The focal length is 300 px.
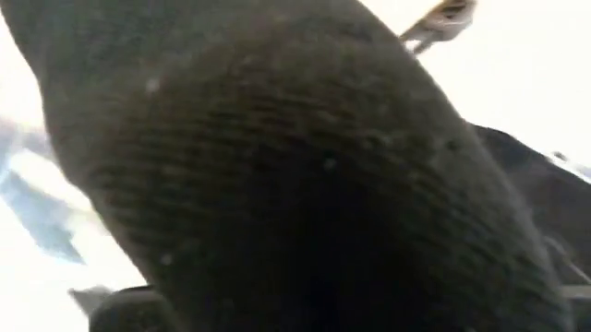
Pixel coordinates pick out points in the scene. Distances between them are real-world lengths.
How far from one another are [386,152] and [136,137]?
47mm

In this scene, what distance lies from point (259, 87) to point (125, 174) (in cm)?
3.0

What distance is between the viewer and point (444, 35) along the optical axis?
14.28 inches

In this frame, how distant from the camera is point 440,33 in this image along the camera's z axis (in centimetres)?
36.0

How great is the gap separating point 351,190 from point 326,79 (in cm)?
2.2

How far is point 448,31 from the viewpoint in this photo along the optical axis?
0.360 metres

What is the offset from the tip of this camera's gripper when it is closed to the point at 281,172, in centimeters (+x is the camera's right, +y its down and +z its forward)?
(-1.3, -1.8, -5.3)

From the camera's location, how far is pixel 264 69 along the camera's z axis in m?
0.060

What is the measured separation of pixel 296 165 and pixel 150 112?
1.21 inches

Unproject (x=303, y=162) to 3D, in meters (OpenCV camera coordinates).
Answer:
(0.001, -0.001, 0.056)

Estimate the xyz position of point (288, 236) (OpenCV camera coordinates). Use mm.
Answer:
(-2, 12, 54)

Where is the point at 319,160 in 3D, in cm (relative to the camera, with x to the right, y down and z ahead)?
(0.4, -0.2, 5.6)

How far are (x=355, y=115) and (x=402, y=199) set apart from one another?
0.018m

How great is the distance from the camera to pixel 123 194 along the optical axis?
54 millimetres

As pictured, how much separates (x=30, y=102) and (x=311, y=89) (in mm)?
327

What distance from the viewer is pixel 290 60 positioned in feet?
0.198

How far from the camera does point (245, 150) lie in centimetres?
5.6

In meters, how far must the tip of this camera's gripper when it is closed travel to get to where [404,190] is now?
0.058

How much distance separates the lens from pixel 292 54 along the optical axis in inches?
2.39

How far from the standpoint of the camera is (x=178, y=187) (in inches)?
2.09
